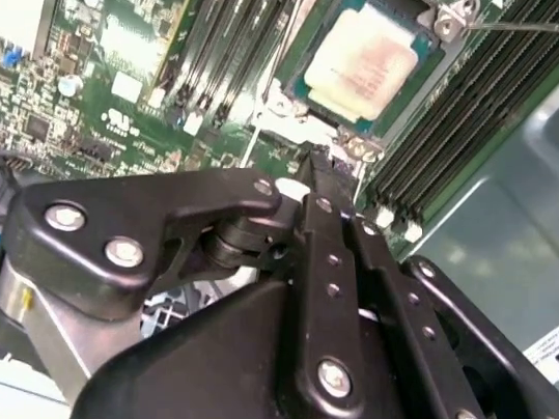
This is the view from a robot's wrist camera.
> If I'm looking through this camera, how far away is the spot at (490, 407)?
Roughly 94 millimeters.
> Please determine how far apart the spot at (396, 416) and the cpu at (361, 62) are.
Roughly 160 millimeters.
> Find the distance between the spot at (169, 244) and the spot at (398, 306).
Roughly 54 millimeters.
